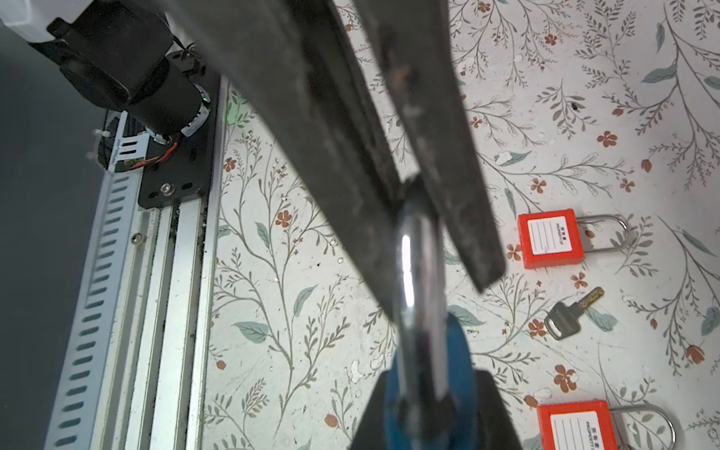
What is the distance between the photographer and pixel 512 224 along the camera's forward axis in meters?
0.326

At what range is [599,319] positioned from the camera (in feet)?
0.927

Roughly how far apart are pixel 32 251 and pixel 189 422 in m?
0.254

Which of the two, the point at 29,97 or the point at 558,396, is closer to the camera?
the point at 558,396

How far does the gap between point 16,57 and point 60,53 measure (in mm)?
352

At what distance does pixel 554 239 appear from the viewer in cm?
29.2

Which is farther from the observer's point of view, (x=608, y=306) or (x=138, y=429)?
(x=138, y=429)

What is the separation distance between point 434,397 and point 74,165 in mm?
550

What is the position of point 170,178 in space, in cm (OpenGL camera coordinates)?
(-18.5, 4.8, -44.3)

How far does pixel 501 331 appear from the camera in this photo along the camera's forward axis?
30.3 cm

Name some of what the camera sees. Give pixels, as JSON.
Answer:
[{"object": "steel shackle", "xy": [421, 290]}]

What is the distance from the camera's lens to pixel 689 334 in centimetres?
25.9

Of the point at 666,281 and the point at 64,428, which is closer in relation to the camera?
the point at 666,281

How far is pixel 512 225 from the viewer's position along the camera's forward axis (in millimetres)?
326

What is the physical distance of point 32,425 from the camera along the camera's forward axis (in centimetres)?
40.3

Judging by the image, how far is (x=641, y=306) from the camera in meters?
0.275

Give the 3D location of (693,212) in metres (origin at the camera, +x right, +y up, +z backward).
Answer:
(0.274, 0.007, -0.281)

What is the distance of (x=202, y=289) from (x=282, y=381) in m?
0.112
